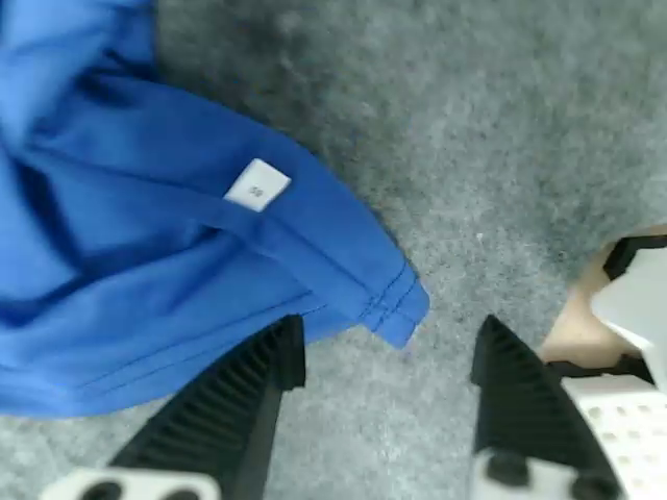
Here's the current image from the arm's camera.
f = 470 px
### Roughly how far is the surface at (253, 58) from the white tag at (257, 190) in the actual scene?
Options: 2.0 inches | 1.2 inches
2.0 inches

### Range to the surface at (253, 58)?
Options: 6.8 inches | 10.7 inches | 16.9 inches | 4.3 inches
6.8 inches

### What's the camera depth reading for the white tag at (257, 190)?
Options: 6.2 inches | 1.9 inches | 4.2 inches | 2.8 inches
6.2 inches

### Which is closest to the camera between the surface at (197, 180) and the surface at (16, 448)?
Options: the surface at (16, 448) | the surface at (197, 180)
the surface at (197, 180)

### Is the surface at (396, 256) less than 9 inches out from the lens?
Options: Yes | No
Yes

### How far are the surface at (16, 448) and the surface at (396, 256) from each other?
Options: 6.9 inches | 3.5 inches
6.9 inches

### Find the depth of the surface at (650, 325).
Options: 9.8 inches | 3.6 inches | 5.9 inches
5.9 inches

